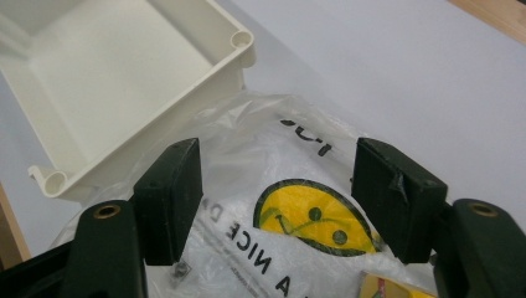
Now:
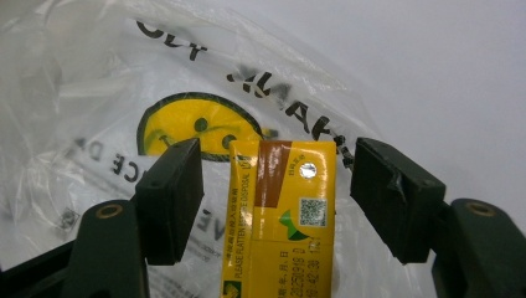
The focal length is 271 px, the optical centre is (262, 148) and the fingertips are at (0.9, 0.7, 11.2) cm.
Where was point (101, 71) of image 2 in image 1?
[235, 143]
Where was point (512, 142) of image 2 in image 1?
out of view
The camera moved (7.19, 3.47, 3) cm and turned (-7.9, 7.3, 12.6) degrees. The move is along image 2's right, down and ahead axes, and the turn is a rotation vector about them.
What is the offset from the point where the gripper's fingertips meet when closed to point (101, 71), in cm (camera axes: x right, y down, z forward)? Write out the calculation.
Same point in image 1: (235, 143)
Lens distortion: small
Corrected for the turn = (235, 143) rotated by (7.9, -7.3, -12.6) degrees = (195, 115)
Parallax in x = 195 - 101 = 94 px
Pixels from centre = 195 - 262 = -67 px
Depth = (focal length × move right - pixels from centre × move ahead) / parallax = (271 × 7.19 - (-67) × 3) / 94 = (1948.49 - (-201)) / 94 = 2149.49 / 94 = 22.9 cm
Right of the camera ≈ -13.8 cm
Down from the camera ≈ -6.6 cm
From the fingertips = (right, down, depth) - fingertips = (-13.8, -6.6, 22.9) - (0.9, 0.7, 11.2) = (-14.7, -7.3, 11.7) cm
Between the fingers? no
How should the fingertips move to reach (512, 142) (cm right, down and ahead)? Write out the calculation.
Same point in image 1: out of view, so can't triangulate
Estimated depth ≈ 19.8 cm
Right of the camera ≈ 18.5 cm
Down from the camera ≈ -0.5 cm
From the fingertips = (right, down, depth) - fingertips = (18.5, -0.5, 19.8) - (0.9, 0.7, 11.2) = (17.6, -1.2, 8.6) cm
Between the fingers? no
